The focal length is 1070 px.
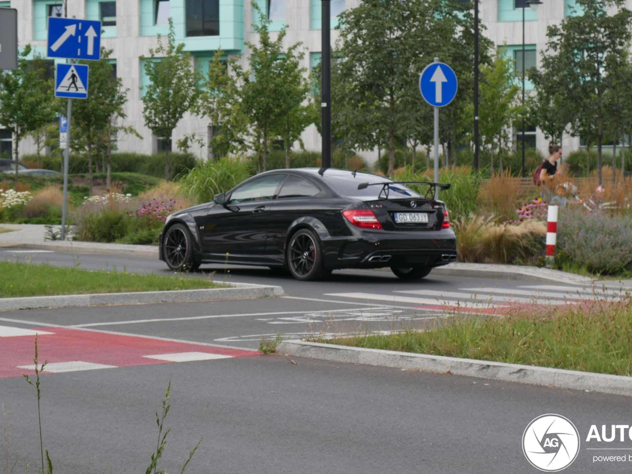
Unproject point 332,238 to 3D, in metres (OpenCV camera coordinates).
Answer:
(0.22, 0.02, 13.68)

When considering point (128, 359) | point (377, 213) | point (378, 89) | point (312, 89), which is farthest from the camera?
point (312, 89)

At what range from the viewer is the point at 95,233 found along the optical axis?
22.6 meters

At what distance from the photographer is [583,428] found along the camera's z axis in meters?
5.30

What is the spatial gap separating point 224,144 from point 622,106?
16.0 meters

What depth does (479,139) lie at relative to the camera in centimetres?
5130

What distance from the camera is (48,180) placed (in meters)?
47.9

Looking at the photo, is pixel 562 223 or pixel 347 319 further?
pixel 562 223

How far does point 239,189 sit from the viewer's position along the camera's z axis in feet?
50.4

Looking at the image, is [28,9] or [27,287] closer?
[27,287]

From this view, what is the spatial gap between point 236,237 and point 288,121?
2697cm

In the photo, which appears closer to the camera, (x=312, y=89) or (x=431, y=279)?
(x=431, y=279)

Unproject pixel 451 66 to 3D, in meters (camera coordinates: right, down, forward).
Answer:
(4.42, -5.56, 34.86)

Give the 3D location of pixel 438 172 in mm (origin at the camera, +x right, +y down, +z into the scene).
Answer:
(2138, -1127, 18615)

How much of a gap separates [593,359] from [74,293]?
642 centimetres

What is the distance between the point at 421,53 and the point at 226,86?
1599cm

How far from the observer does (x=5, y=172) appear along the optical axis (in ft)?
162

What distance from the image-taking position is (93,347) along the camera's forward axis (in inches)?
325

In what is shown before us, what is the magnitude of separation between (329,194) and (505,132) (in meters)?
40.9

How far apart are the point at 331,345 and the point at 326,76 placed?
39.1 feet

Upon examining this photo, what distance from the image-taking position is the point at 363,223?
13.5 meters

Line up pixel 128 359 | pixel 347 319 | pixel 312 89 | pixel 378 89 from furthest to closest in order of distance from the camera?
pixel 312 89, pixel 378 89, pixel 347 319, pixel 128 359

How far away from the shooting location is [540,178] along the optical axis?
1817 cm
